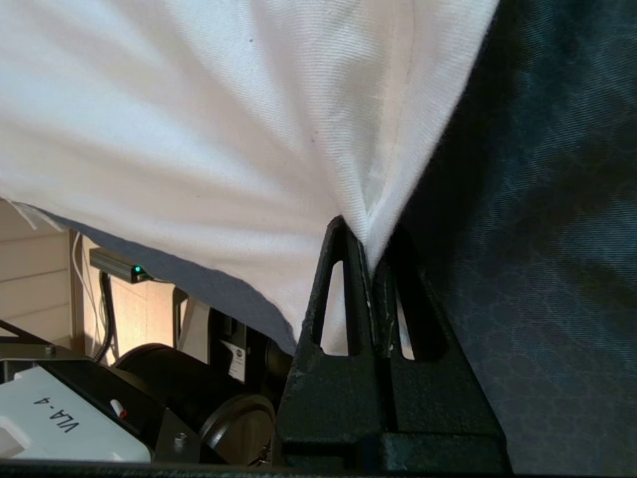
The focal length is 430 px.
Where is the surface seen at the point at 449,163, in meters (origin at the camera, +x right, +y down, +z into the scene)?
(0.037, -0.021, 0.117)

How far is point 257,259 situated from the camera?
0.528 feet

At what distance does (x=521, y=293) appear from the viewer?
4.50 inches

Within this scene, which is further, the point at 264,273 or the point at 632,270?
the point at 264,273

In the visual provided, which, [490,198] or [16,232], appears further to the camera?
[16,232]

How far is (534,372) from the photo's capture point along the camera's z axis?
119mm

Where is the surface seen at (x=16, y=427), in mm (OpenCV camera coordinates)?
(-242, 152, 341)

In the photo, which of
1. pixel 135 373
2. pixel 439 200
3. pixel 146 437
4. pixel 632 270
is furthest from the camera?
pixel 135 373

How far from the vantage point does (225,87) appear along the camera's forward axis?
0.137 m

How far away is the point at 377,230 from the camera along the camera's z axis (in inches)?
4.22

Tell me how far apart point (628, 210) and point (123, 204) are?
20.4cm

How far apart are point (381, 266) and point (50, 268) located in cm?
170.3

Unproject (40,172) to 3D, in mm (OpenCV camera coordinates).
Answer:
(-167, -40, 255)

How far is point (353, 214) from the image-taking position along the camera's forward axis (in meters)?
0.111

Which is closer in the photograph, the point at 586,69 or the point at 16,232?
the point at 586,69

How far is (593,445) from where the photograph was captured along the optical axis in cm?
11.7

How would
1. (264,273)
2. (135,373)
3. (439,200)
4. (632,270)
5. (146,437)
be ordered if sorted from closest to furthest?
(632,270) < (439,200) < (264,273) < (146,437) < (135,373)

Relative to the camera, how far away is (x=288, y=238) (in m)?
0.151

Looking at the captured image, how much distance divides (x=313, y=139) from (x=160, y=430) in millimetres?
335

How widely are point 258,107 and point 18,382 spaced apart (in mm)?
420

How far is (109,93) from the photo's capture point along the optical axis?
190 mm

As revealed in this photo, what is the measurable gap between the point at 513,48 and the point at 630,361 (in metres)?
0.083

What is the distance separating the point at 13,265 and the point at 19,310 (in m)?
0.162
